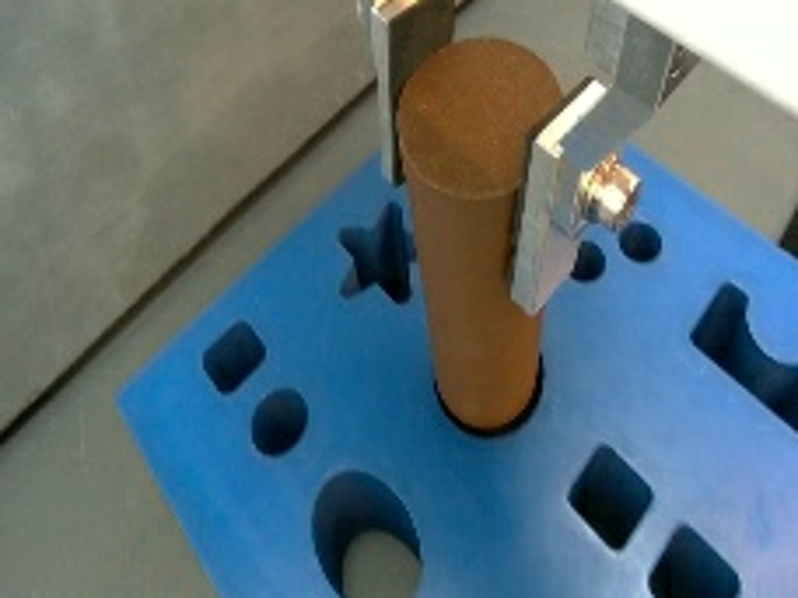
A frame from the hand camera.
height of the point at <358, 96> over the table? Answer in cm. about 0.0 centimeters
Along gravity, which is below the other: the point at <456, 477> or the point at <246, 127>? the point at <246, 127>
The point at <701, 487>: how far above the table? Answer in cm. about 5.1 centimeters
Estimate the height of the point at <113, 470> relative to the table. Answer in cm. about 0.0 centimeters
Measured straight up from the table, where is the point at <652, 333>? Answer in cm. about 5.0 centimeters
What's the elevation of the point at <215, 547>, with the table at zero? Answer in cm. about 5.0 centimeters
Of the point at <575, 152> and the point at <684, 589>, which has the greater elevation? the point at <575, 152>
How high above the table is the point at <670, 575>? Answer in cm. about 2.0 centimeters
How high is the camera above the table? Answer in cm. about 23.6 centimeters
